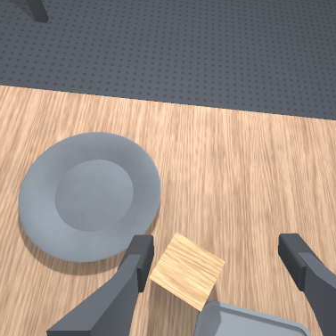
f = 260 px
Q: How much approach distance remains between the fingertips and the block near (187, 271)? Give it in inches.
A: approximately 6.3 inches
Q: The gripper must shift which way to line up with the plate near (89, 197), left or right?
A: left
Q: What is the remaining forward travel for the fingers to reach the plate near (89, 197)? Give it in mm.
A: approximately 274 millimetres
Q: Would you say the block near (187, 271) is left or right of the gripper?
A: left
